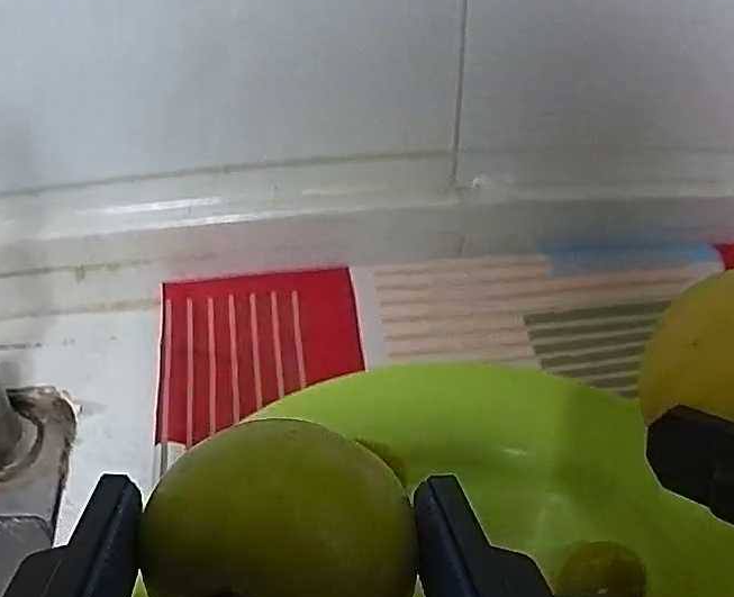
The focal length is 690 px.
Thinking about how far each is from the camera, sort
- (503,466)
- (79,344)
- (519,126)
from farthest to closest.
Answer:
(519,126)
(79,344)
(503,466)

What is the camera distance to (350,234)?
327mm

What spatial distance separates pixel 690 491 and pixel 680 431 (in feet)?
0.044

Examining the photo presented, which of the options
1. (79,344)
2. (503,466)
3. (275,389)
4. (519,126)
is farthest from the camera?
(519,126)

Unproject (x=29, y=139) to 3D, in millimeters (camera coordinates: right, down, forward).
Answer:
(-152, -74, 283)

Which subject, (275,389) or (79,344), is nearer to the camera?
(275,389)

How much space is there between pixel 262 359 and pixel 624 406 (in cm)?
14.7

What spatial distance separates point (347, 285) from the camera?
319mm

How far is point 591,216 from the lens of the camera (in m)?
0.344

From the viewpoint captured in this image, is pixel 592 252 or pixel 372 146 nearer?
pixel 372 146

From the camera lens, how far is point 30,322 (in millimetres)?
312

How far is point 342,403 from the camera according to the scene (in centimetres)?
25.0

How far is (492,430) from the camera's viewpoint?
249 mm

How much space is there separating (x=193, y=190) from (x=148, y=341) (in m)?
0.073

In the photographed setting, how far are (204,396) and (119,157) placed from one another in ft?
0.392

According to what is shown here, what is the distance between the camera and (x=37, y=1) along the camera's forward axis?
247mm

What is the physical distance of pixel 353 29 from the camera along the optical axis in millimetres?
283

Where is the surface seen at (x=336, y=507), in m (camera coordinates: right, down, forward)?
(-0.004, 0.032, 0.101)

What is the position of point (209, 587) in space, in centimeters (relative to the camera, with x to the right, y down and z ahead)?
(-2.3, 4.5, 9.8)

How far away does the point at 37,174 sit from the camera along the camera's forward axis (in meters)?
0.294

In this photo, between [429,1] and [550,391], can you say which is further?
[429,1]

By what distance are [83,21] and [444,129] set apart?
0.171 meters

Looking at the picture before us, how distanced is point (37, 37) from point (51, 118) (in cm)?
3.9
